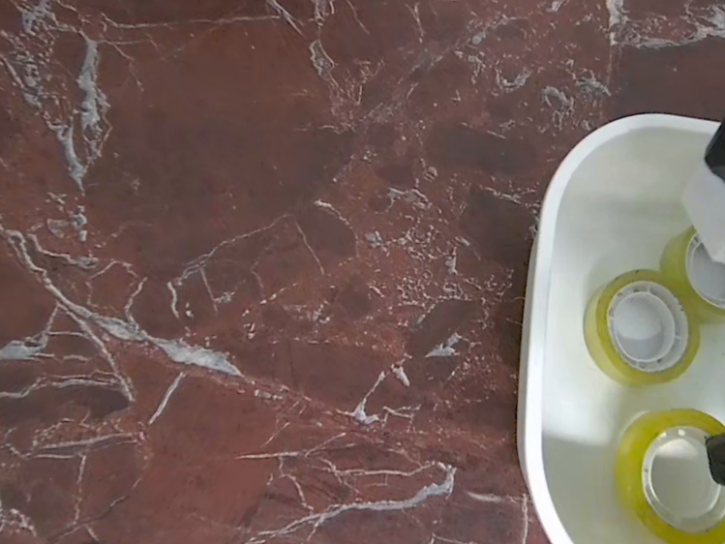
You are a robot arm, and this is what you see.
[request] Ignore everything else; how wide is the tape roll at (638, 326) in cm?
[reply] Maybe 4.7 cm.
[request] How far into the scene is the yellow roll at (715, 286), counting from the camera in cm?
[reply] It's 29.0 cm away.
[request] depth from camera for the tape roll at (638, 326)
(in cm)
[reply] Somewhere near 28.2 cm.
